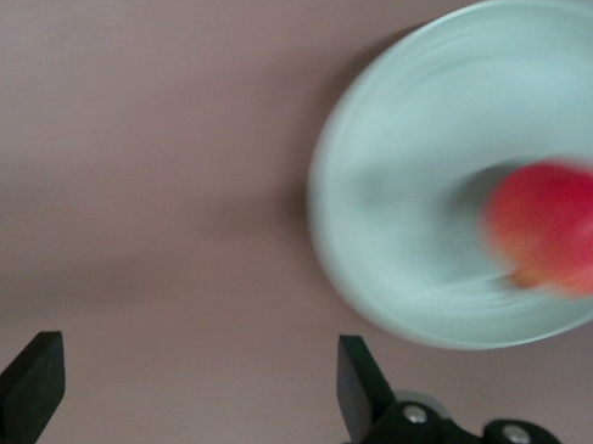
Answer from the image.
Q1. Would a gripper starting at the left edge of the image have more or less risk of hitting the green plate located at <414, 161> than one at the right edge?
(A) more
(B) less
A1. (B)

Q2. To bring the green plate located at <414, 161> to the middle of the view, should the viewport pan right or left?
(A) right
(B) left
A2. (A)

